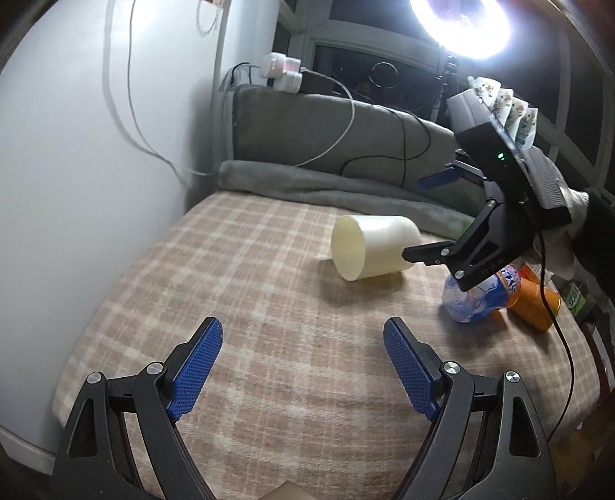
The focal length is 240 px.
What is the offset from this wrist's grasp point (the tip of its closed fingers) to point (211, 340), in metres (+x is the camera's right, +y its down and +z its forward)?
(-0.043, 0.005, -0.030)

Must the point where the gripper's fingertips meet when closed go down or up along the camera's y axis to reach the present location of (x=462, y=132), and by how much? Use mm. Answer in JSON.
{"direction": "up", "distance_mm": 107}

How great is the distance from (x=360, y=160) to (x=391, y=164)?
58 mm

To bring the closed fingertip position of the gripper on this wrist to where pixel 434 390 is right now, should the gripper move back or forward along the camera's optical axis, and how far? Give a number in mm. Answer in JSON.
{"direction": "back", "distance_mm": 68}

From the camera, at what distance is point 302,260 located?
28.7 centimetres

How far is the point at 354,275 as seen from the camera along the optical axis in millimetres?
250

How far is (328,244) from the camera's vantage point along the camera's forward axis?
1.058 feet

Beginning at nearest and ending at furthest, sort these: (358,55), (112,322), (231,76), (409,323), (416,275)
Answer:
(112,322) < (409,323) < (416,275) < (231,76) < (358,55)

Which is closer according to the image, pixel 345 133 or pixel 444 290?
pixel 444 290

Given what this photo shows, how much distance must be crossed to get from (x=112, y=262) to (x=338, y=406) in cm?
31.8

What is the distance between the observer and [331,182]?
0.403m

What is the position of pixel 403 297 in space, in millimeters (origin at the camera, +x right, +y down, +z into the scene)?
(118, 49, 260)

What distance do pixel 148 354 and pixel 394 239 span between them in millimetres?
266

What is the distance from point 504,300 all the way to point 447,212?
0.724ft

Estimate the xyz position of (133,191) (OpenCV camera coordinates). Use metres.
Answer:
(-0.241, -0.091, 0.263)

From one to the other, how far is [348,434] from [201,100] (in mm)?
524

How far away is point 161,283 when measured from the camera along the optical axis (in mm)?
221

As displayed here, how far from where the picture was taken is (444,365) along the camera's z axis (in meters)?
0.070

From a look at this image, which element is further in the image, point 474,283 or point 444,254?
point 444,254

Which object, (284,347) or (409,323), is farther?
(409,323)

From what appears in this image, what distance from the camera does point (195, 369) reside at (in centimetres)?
8.1

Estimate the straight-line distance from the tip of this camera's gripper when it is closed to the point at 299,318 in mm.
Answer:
90

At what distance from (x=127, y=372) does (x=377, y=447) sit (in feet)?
0.671

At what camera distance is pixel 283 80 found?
325 mm

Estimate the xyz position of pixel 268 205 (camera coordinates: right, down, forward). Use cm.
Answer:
(-5.9, -8.3, 38.6)

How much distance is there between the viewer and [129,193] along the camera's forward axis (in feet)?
0.838

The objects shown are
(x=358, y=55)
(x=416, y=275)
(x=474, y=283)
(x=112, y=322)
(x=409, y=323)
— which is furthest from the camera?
(x=358, y=55)
